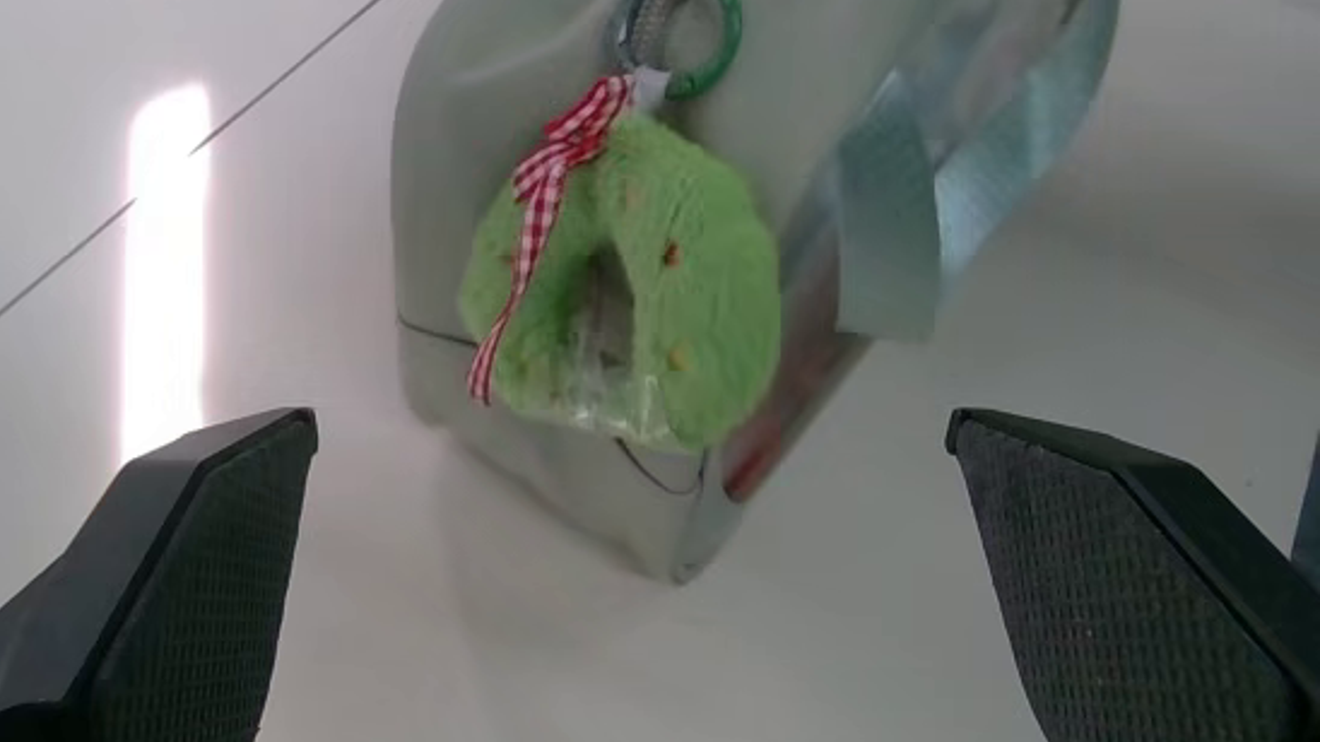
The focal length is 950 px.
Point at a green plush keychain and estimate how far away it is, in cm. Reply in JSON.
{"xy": [622, 189], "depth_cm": 15.7}
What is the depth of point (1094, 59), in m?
0.196
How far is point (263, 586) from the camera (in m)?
0.086
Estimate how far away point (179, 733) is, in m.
0.069
